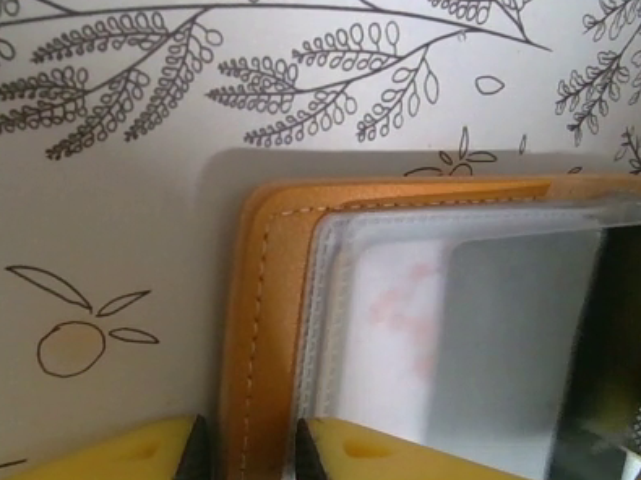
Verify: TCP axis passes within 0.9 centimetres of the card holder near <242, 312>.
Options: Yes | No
No
